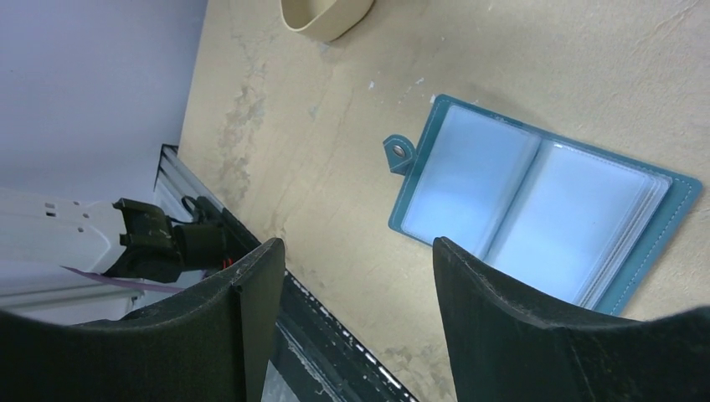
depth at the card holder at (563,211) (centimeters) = 22
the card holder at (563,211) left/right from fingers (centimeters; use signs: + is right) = 12
